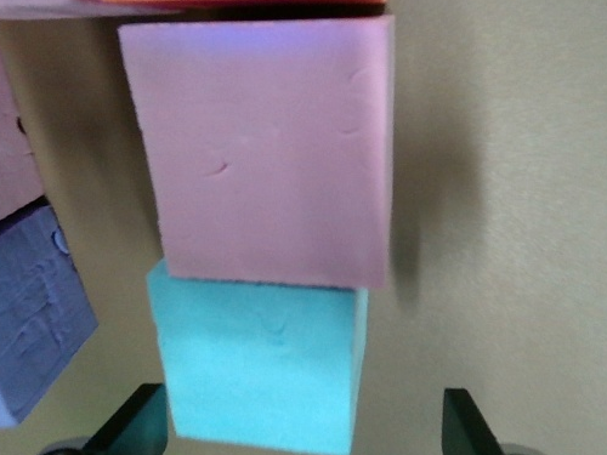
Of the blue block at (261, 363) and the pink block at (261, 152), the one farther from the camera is the blue block.
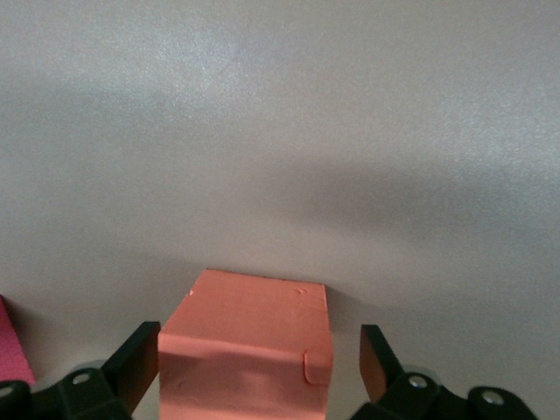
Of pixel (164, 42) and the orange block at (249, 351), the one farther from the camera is pixel (164, 42).
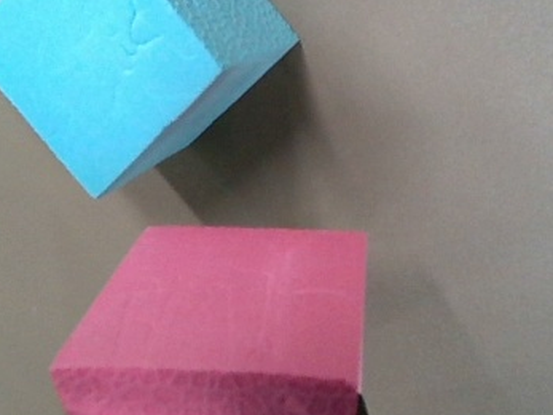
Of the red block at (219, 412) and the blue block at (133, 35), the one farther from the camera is the blue block.
